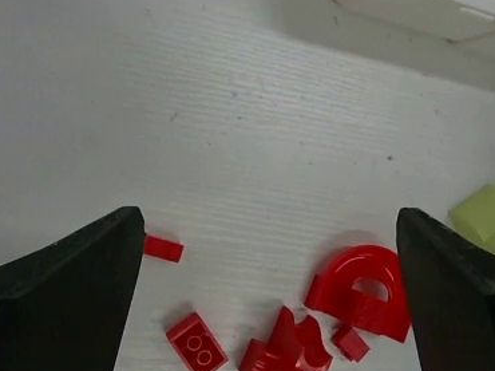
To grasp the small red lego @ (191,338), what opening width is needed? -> 1.6cm
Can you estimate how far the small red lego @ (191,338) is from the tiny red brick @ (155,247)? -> 4.2cm
